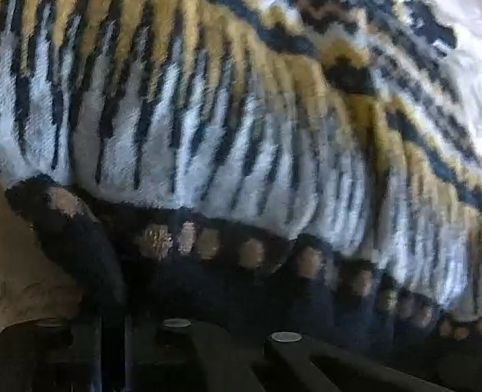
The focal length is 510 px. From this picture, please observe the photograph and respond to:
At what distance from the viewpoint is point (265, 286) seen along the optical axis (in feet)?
0.590

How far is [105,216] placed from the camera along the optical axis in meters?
0.144

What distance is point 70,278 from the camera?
13.8 centimetres

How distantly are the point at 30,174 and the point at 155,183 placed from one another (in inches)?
1.49

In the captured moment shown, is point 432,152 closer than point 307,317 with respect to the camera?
No

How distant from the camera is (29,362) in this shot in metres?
0.076

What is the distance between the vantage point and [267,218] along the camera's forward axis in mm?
179

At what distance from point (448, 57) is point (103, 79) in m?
0.432

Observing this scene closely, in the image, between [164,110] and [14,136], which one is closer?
[14,136]

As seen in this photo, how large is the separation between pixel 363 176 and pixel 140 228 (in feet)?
0.379

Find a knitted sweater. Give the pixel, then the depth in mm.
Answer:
(223, 57), 171 mm

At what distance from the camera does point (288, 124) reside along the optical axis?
188 millimetres

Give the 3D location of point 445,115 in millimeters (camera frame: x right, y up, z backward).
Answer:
(158, 58, -359)

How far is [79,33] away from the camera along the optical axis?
5.59 inches

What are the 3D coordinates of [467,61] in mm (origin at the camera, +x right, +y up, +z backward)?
(279, 153, -548)

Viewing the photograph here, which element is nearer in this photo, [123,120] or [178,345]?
[178,345]

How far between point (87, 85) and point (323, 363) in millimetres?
102

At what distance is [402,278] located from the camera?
23.8cm
